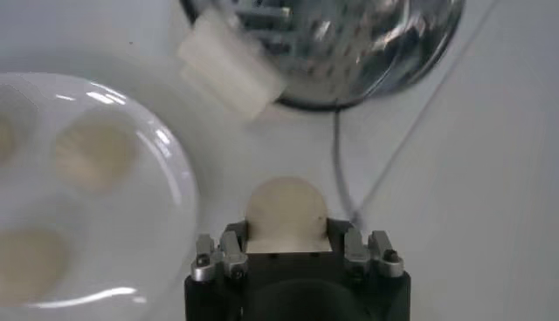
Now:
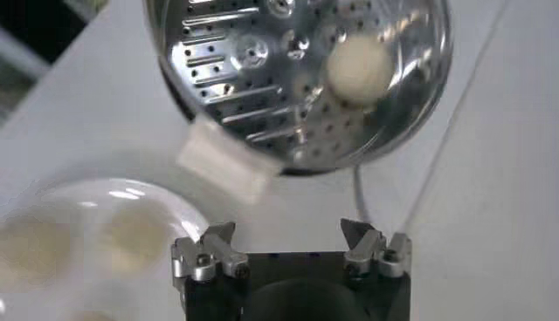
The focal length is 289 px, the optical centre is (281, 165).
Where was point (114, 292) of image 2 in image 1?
[66, 207]
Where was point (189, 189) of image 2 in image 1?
[164, 111]
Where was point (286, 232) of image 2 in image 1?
[259, 174]
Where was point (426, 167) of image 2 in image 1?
[398, 138]
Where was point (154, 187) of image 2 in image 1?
[127, 99]
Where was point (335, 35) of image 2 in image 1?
out of view
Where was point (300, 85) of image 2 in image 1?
[309, 13]
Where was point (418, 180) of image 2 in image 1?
[389, 148]
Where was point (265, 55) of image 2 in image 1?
out of view
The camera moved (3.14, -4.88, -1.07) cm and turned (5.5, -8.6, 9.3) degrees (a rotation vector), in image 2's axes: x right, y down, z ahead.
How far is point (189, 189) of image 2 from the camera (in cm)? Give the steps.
In image 1: (164, 111)
Lens distortion: small
With the camera's turn undone = (164, 111) rotated by (-5.5, 8.6, -9.3) degrees = (208, 156)
Disparity in y = 156 - 189 = -33 px
Pixels from centre = 156 - 165 = -9 px
Depth = (focal length · move down - pixels from centre · move ahead) / disparity = (289 · (-4.88) - (-9) · (-1.07)) / (-33) = (-1410.32 - 9.63) / (-33) = -1419.95 / (-33) = 43.0 cm
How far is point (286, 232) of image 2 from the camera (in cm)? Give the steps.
In image 1: (259, 174)
Lens distortion: small
With the camera's turn undone = (259, 174) rotated by (-5.5, 8.6, -9.3) degrees = (306, 202)
Disparity in y = 202 - 232 = -30 px
Pixels from centre = 202 - 165 = 37 px
Depth = (focal length · move down - pixels from centre · move ahead) / disparity = (289 · (-4.88) - 37 · (-1.07)) / (-30) = (-1410.32 - (-39.59)) / (-30) = -1370.73 / (-30) = 45.7 cm
